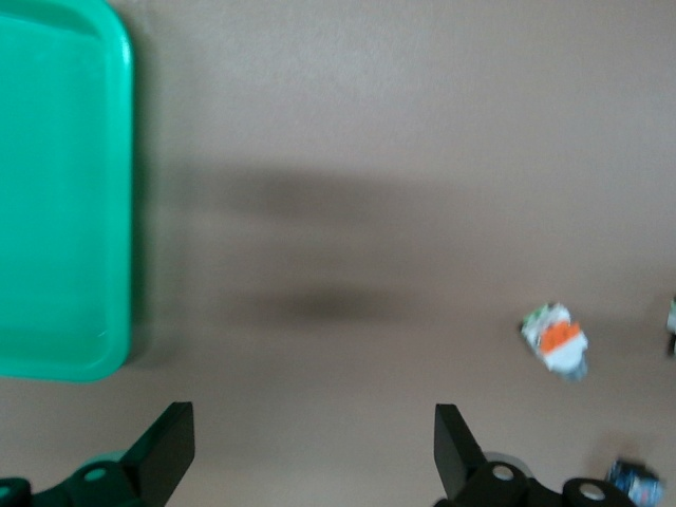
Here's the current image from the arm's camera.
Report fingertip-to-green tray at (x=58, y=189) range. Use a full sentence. The green tray at (x=58, y=189) lies roughly 24.7 cm from the fingertips.
